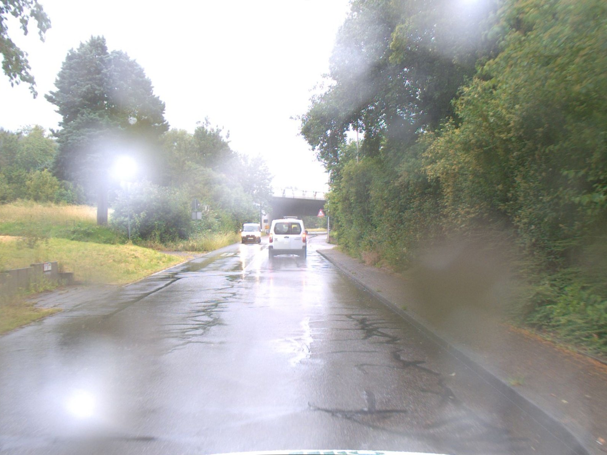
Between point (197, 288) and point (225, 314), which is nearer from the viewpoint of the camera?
point (225, 314)

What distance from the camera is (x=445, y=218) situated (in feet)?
49.1

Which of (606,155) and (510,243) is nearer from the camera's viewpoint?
(606,155)

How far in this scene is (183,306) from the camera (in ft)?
39.1

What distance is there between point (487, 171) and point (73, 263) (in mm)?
13115

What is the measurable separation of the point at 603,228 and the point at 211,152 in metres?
73.4

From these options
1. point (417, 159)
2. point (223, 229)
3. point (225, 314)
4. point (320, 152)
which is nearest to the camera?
point (225, 314)

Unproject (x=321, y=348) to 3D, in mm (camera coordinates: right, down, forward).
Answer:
(229, 1451, 7725)

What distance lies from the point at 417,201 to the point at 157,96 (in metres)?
30.7

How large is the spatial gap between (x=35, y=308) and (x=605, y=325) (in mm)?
9989

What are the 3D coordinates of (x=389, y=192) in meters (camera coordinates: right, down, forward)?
(2.63, -1.02, 18.81)

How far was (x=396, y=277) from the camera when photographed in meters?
16.6

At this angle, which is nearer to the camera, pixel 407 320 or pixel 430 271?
pixel 407 320

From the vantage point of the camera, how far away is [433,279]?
1314cm

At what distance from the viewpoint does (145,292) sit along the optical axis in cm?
1483

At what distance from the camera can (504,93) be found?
8600 millimetres

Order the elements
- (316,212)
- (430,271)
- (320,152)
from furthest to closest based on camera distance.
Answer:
(316,212), (320,152), (430,271)

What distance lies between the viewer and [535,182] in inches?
371

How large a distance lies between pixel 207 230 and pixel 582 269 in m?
38.4

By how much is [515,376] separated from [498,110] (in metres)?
5.19

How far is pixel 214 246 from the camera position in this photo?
40.2m

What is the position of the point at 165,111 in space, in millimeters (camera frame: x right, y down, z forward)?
(-9719, -7780, 43073)

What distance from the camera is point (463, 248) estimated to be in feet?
43.3
